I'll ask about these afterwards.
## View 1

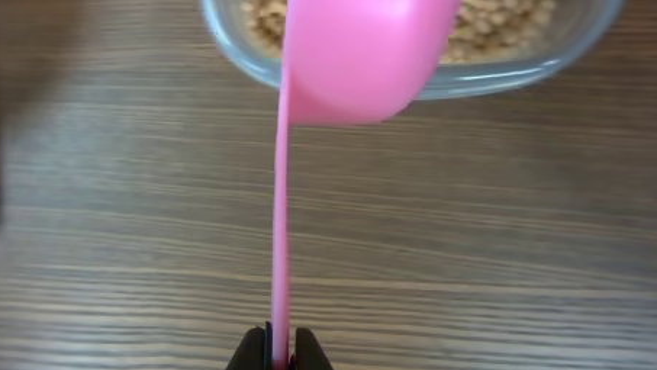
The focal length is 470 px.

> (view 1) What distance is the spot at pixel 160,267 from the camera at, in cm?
27.4
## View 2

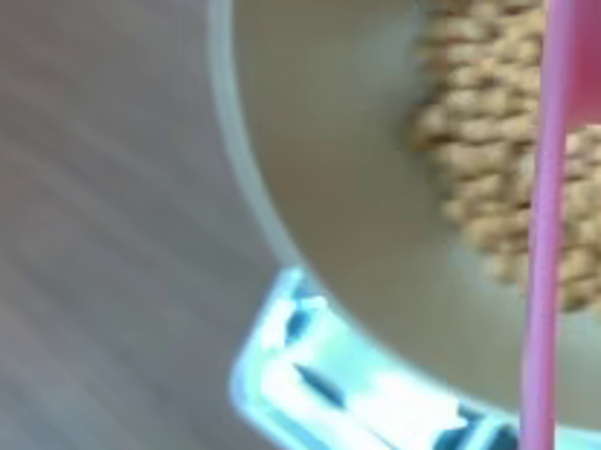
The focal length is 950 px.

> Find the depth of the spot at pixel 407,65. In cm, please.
22.9
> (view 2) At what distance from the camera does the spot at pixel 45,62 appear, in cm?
36.9
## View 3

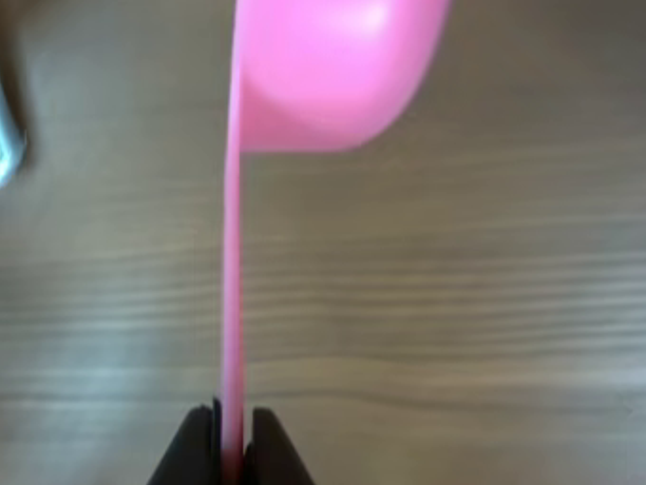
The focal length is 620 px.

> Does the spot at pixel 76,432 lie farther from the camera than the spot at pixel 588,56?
Yes
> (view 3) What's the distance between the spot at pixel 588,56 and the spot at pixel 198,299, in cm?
21.3
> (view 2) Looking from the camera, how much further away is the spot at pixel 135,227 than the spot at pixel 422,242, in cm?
12.4
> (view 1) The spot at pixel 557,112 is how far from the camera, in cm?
25.8
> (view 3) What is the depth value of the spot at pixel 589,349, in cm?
31.7
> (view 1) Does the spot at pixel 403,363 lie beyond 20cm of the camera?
Yes
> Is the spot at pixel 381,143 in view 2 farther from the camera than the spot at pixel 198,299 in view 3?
No
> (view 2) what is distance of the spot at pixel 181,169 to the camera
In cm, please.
33.2
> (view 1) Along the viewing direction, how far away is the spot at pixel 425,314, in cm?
27.3
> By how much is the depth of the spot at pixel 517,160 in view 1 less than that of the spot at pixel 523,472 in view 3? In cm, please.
8.5
